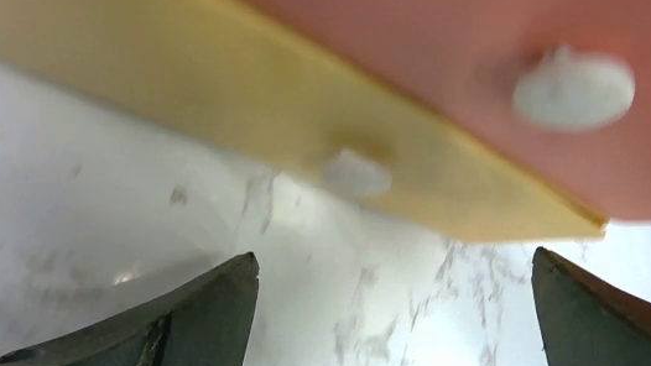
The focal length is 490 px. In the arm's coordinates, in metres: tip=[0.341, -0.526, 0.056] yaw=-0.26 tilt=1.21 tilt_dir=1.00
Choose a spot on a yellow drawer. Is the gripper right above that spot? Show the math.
Yellow drawer: at (99, 16)
Going straight down, the gripper lands at: (324, 274)
Error right in the image ≈ -0.086 m
Error up in the image ≈ 0.043 m
Image right, in the arm's axes = (cos(yaw), sin(yaw)) = (cos(-0.26), sin(-0.26)) = (0.966, -0.257)
Image up, in the arm's axes = (-sin(yaw), cos(yaw)) = (0.257, 0.966)
Move = error right × image right + error up × image up = -0.086 × (0.966, -0.257) + 0.043 × (0.257, 0.966) = (-0.072, 0.064) m
Goal = tip + move = (0.341, -0.526) + (-0.072, 0.064) = (0.269, -0.462) m
Distance to move = √((-0.072)² + 0.064²) = 0.096 m
Lined up (within 0.02 m)? 0.096 ≥ 0.02, so no
